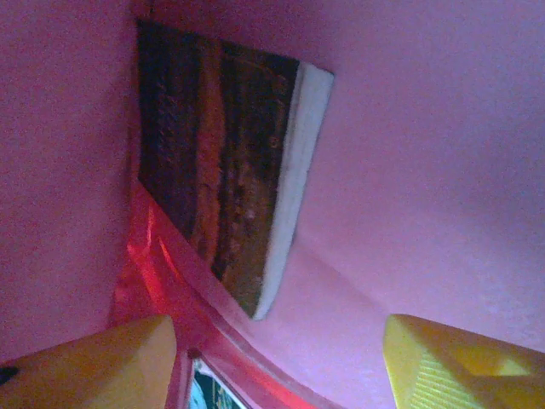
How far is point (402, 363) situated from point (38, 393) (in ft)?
0.251

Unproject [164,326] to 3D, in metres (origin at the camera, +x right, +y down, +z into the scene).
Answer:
(-0.028, 0.031, 0.087)

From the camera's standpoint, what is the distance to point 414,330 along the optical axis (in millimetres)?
78

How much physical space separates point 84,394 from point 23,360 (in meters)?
0.022

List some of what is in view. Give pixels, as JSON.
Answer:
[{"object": "book", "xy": [221, 179]}]

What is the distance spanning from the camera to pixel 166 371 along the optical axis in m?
0.087

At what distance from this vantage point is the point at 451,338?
73 mm

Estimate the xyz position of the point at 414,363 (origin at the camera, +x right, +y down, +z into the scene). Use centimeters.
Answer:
(3.1, 3.5, 7.4)

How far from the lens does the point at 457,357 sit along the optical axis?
69mm

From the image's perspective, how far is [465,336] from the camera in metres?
0.074

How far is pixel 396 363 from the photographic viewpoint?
0.278 ft

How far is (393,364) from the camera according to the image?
87 millimetres

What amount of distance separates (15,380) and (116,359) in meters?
0.016

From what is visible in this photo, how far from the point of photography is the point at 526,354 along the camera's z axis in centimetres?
6.6
